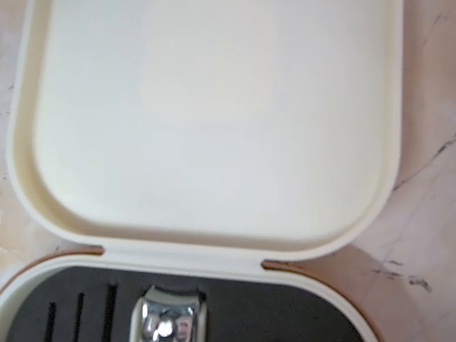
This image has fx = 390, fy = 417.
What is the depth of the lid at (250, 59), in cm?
11.9
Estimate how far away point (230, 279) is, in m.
0.102
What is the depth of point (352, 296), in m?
0.111
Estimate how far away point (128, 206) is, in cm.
11.7
